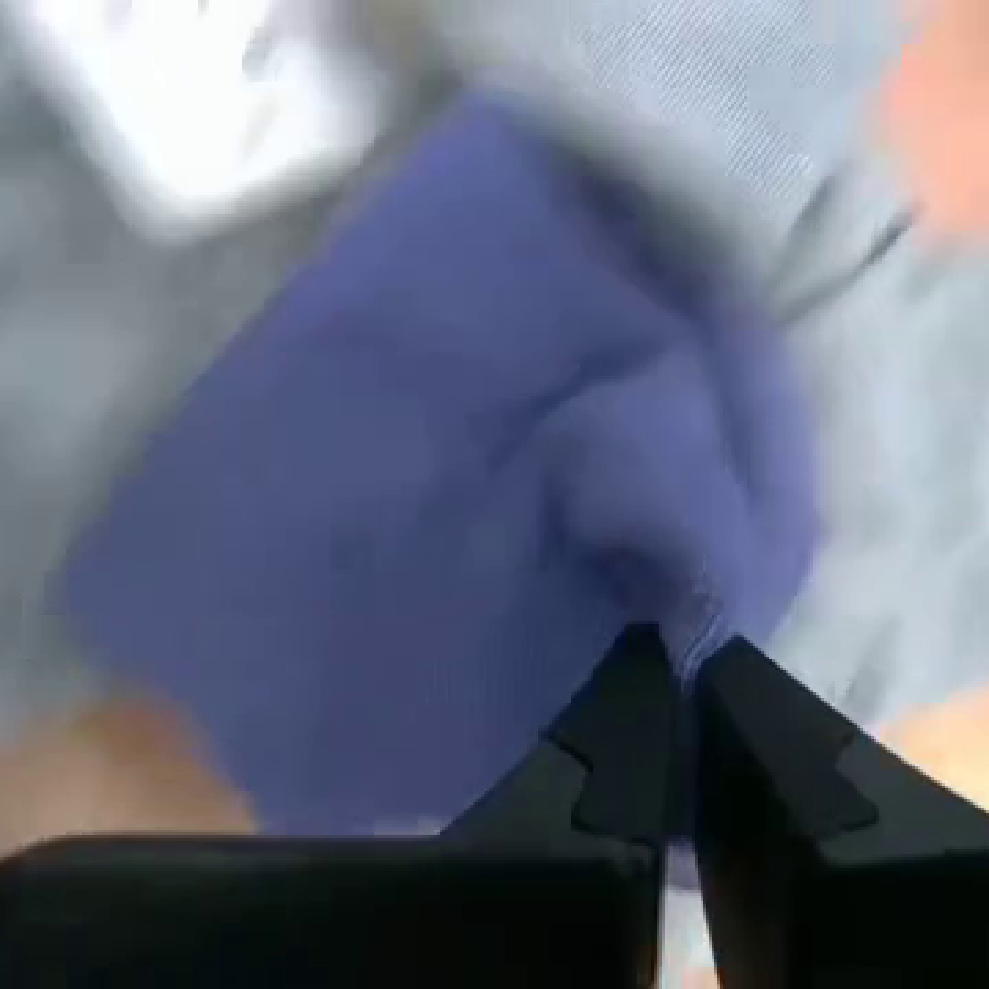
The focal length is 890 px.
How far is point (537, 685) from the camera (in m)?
0.126
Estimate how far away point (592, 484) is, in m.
0.123
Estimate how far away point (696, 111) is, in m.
0.115
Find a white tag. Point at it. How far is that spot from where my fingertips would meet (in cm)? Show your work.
Where the fingertips would meet: pixel (683, 659), depth ≈ 11.0 cm
White tag: pixel (218, 94), depth ≈ 10.7 cm
Forward = object depth - fingertip depth = 10.7 - 11.0 = -0.3 cm
Right of the fingertips ≈ -5.7 cm
Down from the fingertips ≈ -6.9 cm
Total distance = sqrt(forward^2 + right^2 + down^2) = sqrt((-0.3)^2 + (-5.7)^2 + (-6.9)^2) = 9.0 cm
